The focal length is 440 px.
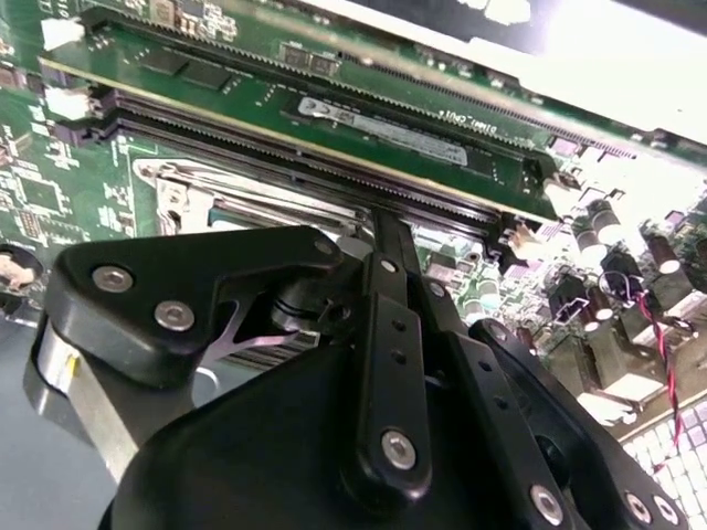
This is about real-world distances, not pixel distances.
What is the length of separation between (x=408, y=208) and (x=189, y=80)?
0.258ft

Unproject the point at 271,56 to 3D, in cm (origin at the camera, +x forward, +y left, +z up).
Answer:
(12.6, 2.3, 5.9)

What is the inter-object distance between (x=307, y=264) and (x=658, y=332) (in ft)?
0.393

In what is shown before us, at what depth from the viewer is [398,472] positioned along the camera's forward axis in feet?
0.197

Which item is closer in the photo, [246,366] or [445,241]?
[445,241]

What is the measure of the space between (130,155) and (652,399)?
21.8 cm

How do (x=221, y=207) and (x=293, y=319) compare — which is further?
(x=221, y=207)

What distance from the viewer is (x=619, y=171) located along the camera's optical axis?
137 millimetres

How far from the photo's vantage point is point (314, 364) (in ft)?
0.272

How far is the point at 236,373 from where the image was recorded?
9.58 inches

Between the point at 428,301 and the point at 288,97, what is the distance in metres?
0.067

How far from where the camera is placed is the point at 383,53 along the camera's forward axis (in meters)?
0.121

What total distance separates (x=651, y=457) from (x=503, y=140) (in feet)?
0.439

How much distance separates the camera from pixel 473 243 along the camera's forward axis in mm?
164

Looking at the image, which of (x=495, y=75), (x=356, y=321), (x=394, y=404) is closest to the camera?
(x=394, y=404)

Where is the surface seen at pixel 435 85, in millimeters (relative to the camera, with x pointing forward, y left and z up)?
(125, -24, 50)

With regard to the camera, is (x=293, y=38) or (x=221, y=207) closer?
(x=293, y=38)

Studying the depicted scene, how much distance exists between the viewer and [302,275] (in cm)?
11.2

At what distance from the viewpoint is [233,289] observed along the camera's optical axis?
0.306 feet

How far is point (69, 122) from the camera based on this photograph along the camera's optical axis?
133mm

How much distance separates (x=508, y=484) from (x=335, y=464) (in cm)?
2.7

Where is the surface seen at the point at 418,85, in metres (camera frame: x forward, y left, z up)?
(0.126, -0.019, 0.051)

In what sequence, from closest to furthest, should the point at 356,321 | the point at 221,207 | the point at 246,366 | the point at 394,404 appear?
the point at 394,404, the point at 356,321, the point at 221,207, the point at 246,366
